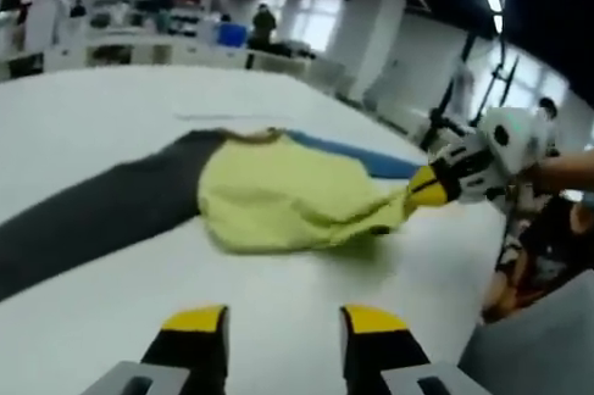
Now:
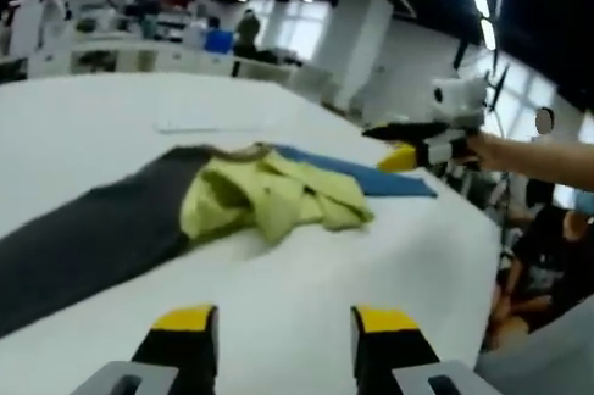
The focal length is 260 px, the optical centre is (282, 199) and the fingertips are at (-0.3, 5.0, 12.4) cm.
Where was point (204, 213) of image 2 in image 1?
[219, 190]
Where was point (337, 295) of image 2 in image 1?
[343, 283]
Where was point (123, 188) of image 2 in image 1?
[146, 164]
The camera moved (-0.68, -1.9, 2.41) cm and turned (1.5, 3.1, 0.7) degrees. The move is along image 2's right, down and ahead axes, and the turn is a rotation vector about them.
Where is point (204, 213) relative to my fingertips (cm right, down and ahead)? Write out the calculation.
Match in image 1: (219, 190)
Lens distortion: too large to triangulate
Estimated depth ≈ 24.4 cm
Right of the camera ≈ -7.6 cm
Down from the camera ≈ 1.4 cm
From the fingertips = (right, down, depth) - fingertips = (-7.6, 1.4, 24.4) - (-0.3, 5.0, 12.4) = (-7.3, -3.6, 12.0) cm
Is that point where the fingertips would close? no
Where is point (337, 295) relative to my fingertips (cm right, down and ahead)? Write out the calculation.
Match in image 1: (343, 283)
Lens distortion: too large to triangulate
Estimated depth ≈ 23.8 cm
Right of the camera ≈ 5.4 cm
Down from the camera ≈ 9.4 cm
From the fingertips = (right, down, depth) - fingertips = (5.4, 9.4, 23.8) - (-0.3, 5.0, 12.4) = (5.7, 4.4, 11.4) cm
Is that point where the fingertips would close? no
